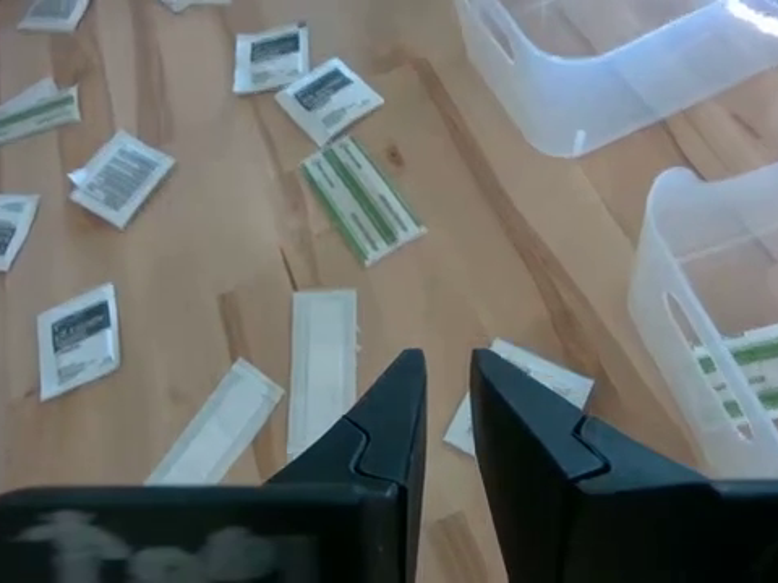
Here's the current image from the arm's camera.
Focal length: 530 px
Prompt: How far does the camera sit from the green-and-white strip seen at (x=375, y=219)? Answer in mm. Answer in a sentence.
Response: The camera is 305 millimeters from the green-and-white strip seen at (x=375, y=219).

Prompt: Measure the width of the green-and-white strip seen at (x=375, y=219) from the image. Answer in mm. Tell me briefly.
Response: 39 millimeters

